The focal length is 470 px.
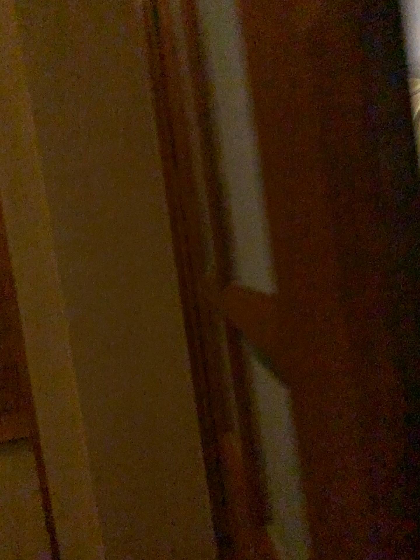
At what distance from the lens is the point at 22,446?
1832mm

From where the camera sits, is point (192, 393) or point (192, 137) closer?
point (192, 137)

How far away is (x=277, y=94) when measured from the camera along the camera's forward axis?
201 millimetres

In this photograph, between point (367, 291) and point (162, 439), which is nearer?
point (367, 291)

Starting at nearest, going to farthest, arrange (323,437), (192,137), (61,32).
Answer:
(323,437), (192,137), (61,32)

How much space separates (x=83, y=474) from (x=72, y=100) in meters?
1.14

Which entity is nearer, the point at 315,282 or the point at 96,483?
the point at 315,282

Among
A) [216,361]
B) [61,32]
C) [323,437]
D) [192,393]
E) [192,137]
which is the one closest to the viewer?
[323,437]

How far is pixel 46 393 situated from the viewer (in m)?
1.52

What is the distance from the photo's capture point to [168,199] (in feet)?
3.63

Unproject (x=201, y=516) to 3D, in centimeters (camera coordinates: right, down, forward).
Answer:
(-2, 73, 141)

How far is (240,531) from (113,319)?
0.67m

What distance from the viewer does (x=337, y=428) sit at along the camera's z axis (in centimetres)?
21

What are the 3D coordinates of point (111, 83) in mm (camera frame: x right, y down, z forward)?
(-278, -544, 1332)

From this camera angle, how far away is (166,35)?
3.38 ft

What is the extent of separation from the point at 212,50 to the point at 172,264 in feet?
2.21

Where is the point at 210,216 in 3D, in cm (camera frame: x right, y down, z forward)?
(0, -11, 93)

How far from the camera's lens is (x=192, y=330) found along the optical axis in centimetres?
116

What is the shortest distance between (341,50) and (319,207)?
82mm

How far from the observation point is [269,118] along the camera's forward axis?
21 cm

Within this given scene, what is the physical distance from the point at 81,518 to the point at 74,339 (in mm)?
618

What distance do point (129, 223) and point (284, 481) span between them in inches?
33.6

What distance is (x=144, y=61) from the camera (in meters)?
1.19
